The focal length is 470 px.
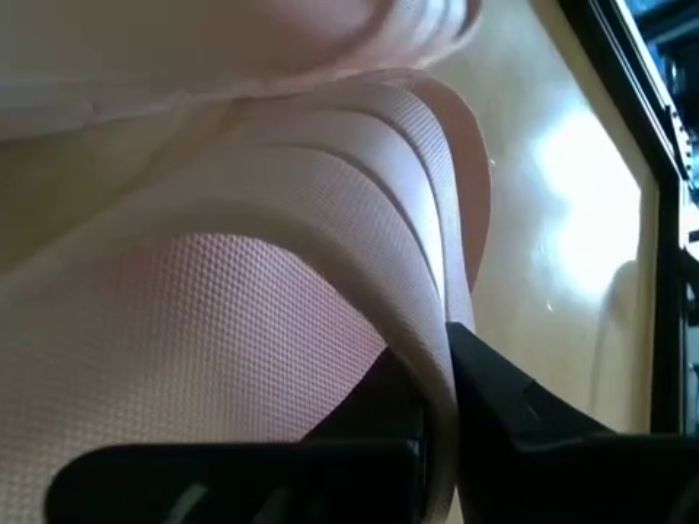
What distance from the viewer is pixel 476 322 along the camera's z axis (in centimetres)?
22.3

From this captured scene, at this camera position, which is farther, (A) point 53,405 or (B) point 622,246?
(B) point 622,246

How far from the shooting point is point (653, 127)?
0.425 m

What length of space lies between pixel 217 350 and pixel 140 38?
0.093m

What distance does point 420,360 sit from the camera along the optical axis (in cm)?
8.0

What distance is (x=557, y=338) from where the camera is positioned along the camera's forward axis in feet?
0.883

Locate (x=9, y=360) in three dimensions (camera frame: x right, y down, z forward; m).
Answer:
(-0.070, 0.020, 0.104)

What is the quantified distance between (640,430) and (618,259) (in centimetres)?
12.8

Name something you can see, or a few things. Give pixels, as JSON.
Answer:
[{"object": "pink slide", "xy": [356, 293]}]

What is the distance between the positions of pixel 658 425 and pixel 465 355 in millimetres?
341

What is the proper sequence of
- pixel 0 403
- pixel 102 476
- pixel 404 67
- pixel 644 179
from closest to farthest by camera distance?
pixel 102 476
pixel 0 403
pixel 404 67
pixel 644 179

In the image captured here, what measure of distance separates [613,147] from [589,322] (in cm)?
18.4

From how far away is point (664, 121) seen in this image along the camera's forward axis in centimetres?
45.6

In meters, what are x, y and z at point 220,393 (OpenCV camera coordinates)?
(-0.034, 0.035, 0.128)

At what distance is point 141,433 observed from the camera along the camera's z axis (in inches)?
4.60

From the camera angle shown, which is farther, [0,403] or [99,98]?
[99,98]

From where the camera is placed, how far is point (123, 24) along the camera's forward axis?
0.139 meters

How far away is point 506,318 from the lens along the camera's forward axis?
0.785 ft
